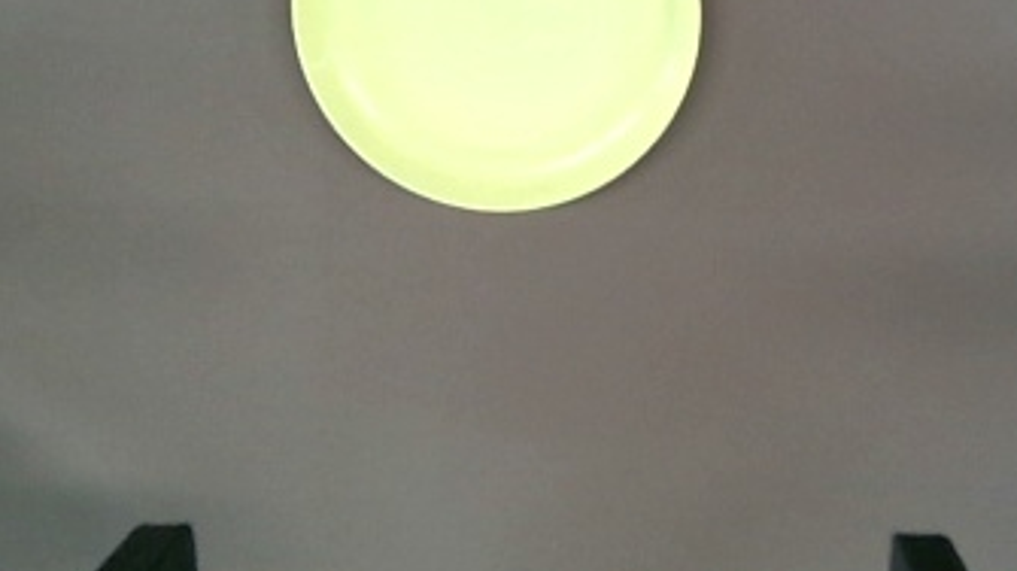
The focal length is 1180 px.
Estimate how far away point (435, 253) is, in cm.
57.8
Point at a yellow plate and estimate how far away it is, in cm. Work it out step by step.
Location: (493, 7)
Edge pixels: (292, 10), (699, 10)
Size in pixels = 699 - 292 = 407 px
Real size: about 18.5 cm
Depth = focal length * real size / size in pixels = 1180 * 18.5 / 407 = 53.6 cm
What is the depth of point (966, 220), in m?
0.570
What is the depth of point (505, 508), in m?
0.615
